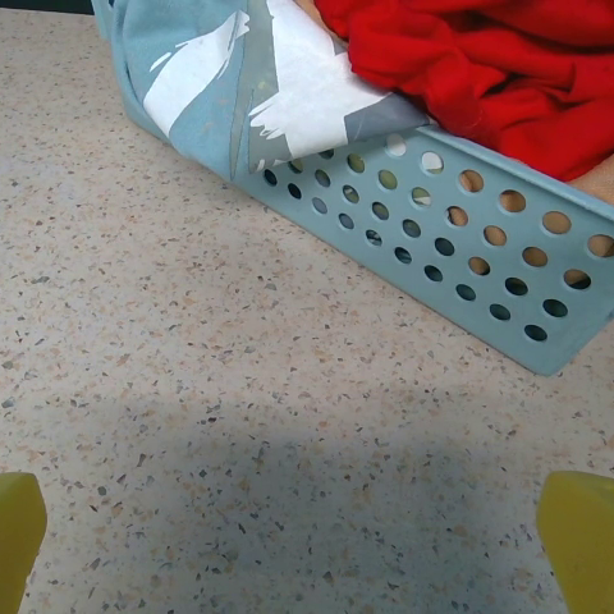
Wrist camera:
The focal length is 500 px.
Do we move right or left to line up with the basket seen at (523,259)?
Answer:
Confirmed: right.
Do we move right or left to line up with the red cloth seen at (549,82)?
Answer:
Confirmed: right.
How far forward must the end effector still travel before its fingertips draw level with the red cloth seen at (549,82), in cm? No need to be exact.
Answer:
Still 11 cm.
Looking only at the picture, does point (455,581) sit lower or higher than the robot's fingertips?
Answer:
In the picture, point (455,581) appears lower than the robot's fingertips.
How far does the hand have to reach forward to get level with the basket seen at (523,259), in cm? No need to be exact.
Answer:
That'd be 9 cm.
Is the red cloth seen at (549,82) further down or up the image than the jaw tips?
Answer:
The red cloth seen at (549,82) is further up in the image.
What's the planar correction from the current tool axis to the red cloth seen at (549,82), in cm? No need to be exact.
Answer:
It's 8 cm right and 7 cm up.
